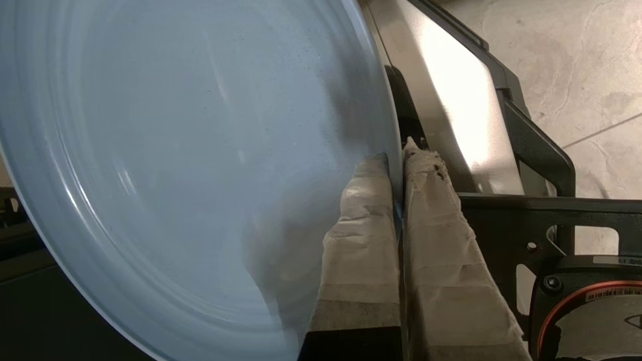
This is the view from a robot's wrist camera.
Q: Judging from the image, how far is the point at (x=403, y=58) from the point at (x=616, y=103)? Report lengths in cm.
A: That's roughly 33.1 centimetres.
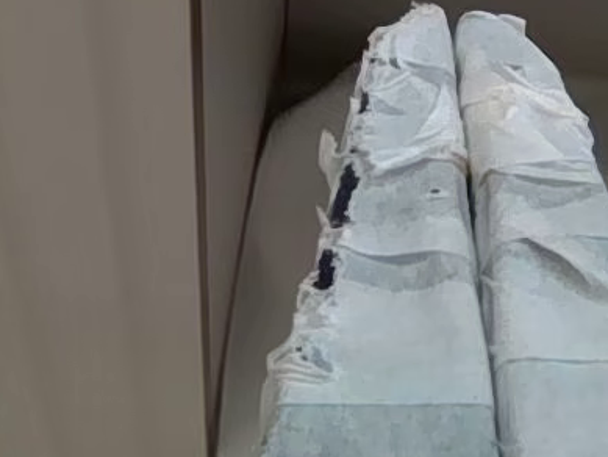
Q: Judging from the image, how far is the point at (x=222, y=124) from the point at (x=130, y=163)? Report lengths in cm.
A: That's roughly 5.8 centimetres.
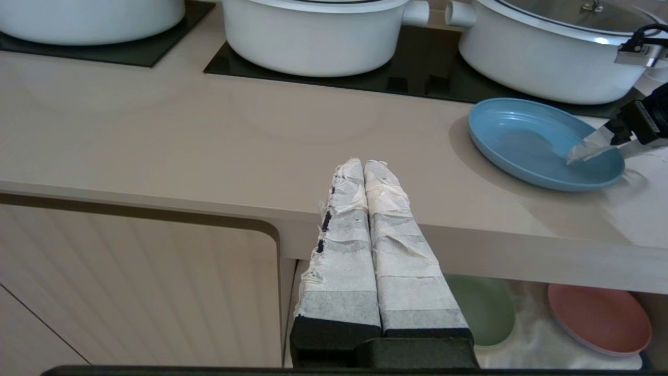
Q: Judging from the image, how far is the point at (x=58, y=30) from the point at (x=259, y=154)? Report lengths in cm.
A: That's roughly 40.3 centimetres.
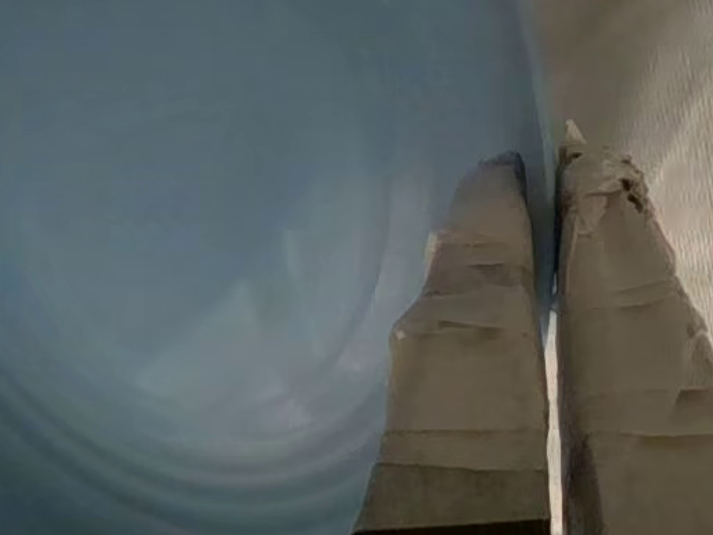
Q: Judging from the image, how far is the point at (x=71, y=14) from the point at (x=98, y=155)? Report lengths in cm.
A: That's roughly 3.2 centimetres.
